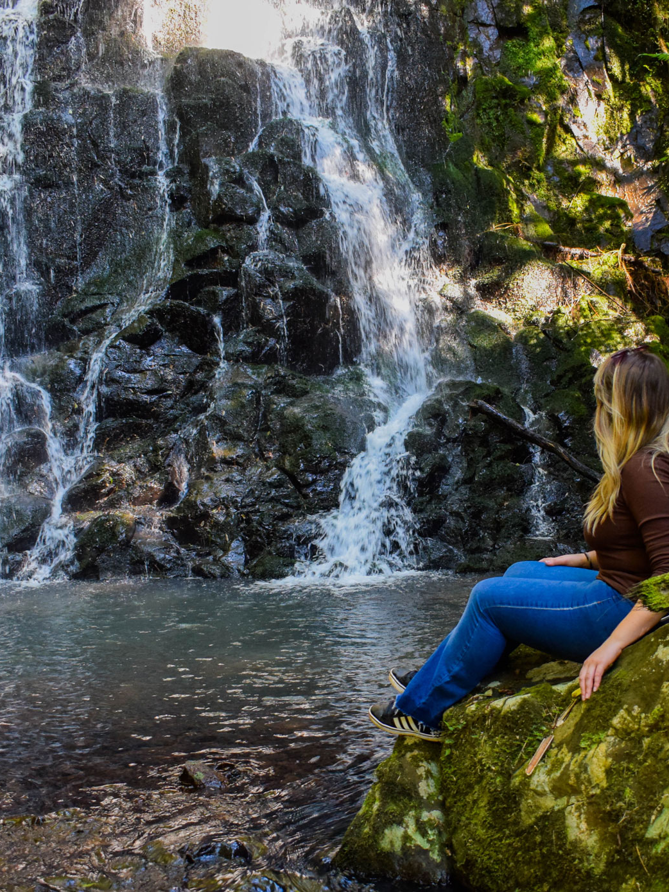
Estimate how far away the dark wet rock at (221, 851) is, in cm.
299.6
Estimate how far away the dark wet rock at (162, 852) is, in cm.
301.6
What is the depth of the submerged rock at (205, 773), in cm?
372.3
